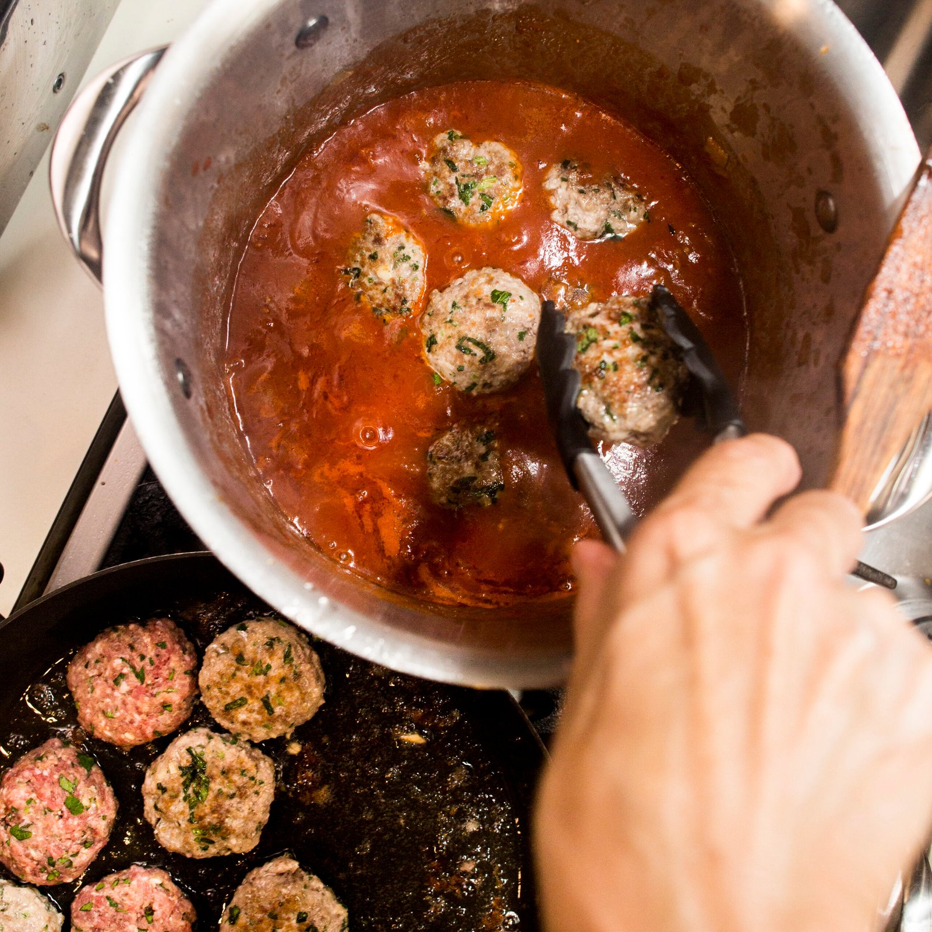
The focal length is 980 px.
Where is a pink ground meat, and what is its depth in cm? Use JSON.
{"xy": [134, 682], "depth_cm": 34.7}
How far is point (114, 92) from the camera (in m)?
0.252
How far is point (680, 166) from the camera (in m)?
0.336
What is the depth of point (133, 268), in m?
0.248
